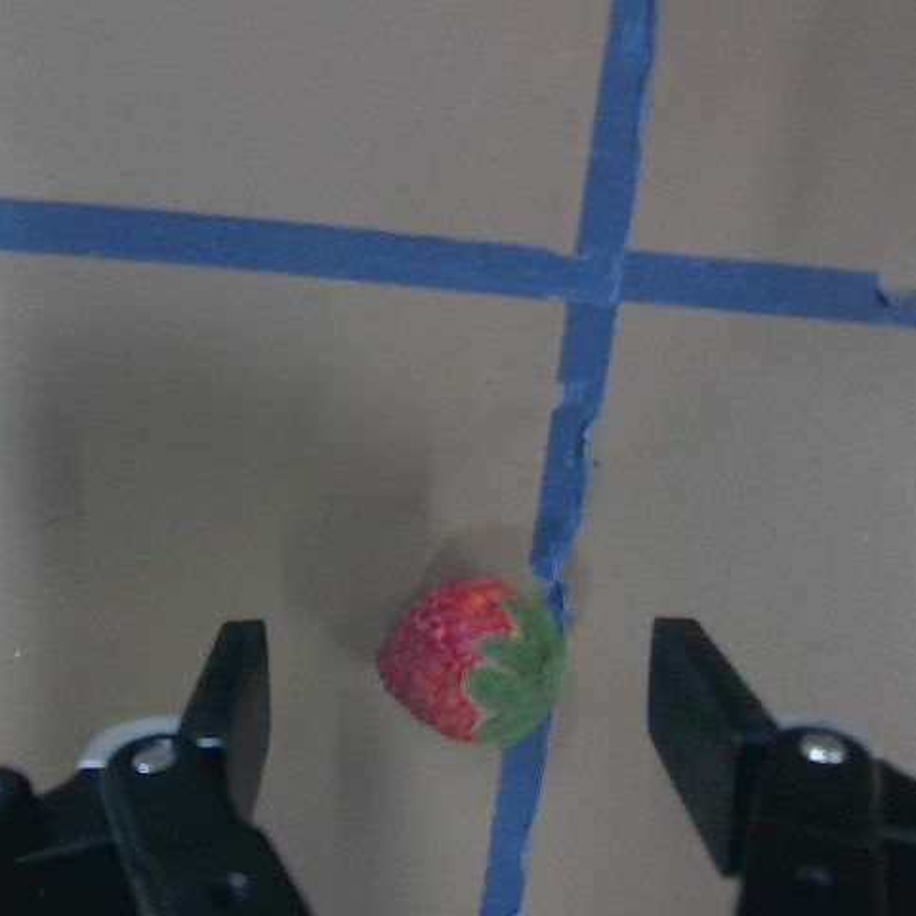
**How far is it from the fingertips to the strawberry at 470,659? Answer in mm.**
3 mm

